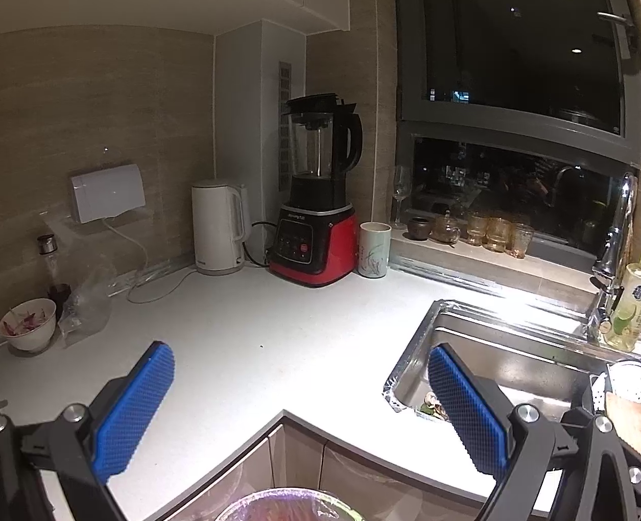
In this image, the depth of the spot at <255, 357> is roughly 21.6 inches.
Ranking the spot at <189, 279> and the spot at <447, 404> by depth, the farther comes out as the spot at <189, 279>.
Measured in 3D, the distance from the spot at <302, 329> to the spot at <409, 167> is 25.7 inches.
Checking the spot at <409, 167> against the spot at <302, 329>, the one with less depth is the spot at <302, 329>.
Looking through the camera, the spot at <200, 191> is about 30.8 inches away.
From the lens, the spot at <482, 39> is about 28.1 inches away.
